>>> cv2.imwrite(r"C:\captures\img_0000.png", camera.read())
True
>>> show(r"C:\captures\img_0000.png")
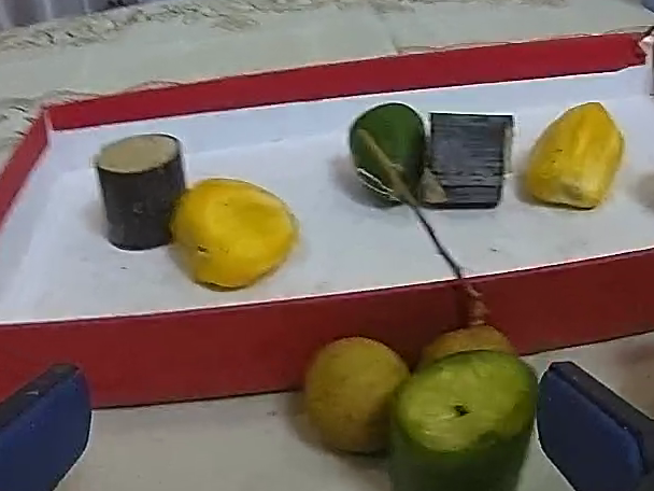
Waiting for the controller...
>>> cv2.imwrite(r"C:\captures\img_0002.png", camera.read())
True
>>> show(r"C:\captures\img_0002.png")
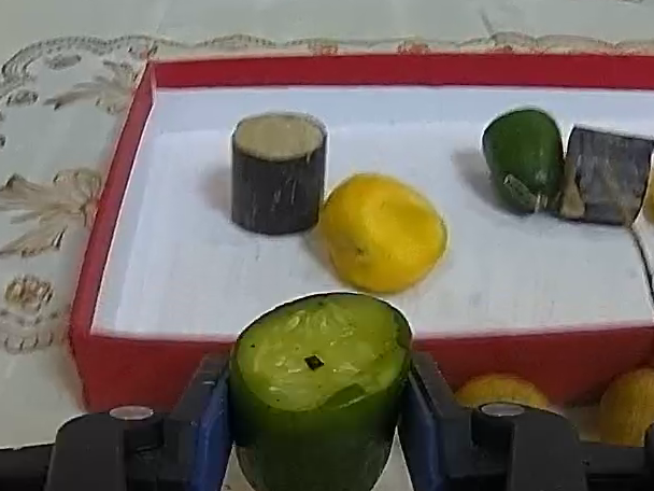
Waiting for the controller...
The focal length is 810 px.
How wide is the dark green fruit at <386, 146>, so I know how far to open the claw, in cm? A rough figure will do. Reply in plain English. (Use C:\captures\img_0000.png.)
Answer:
The dark green fruit at <386, 146> is roughly 3 cm across.
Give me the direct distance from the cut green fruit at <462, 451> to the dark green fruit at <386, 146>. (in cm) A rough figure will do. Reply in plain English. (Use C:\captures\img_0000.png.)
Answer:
The direct distance between the cut green fruit at <462, 451> and the dark green fruit at <386, 146> works out to 17 cm.
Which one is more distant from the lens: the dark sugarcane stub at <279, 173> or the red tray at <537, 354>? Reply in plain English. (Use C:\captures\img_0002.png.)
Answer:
Of the dark sugarcane stub at <279, 173> and the red tray at <537, 354>, the camera is farther from the dark sugarcane stub.
